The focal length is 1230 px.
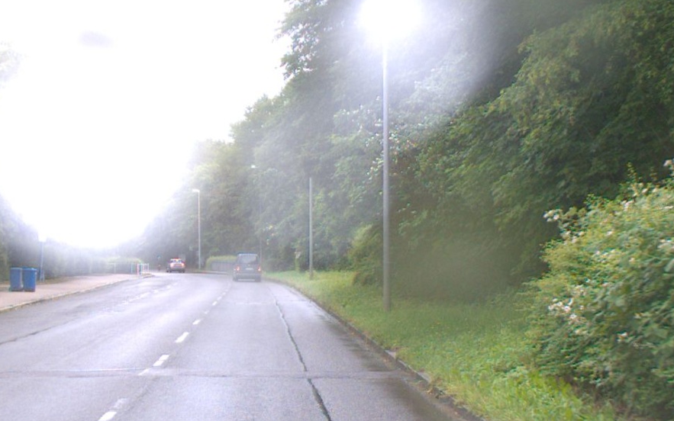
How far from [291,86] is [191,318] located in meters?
9.93

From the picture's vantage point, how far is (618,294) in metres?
9.25

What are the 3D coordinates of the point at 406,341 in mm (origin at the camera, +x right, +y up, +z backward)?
(1135, -2048, -20248)

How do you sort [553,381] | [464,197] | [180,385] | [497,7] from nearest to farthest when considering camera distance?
1. [553,381]
2. [180,385]
3. [497,7]
4. [464,197]

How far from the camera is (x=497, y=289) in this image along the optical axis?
2679 cm

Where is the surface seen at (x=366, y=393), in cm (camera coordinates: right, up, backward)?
(34, -201, -1415)

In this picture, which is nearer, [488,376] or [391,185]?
[488,376]

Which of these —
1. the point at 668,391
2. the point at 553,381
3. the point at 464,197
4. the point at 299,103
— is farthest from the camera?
the point at 299,103

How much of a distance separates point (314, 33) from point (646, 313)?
30.5 metres

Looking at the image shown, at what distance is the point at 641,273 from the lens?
960 centimetres

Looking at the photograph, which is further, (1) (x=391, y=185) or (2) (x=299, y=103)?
(2) (x=299, y=103)

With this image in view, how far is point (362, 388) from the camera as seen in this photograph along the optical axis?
1452 cm

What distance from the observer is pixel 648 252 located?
403 inches

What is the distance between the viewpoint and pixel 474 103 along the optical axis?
2473 centimetres

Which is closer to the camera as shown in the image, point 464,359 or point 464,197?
point 464,359

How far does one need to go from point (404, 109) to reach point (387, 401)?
21267mm

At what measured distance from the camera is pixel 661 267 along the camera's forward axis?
30.9 feet

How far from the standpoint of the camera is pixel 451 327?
727 inches

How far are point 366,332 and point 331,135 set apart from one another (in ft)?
43.9

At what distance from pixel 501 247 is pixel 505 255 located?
53cm

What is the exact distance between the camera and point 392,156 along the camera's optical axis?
29.3 metres

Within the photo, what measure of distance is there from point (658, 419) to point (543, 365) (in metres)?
4.01

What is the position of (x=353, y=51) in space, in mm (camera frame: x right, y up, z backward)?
(450, 4146, -33919)
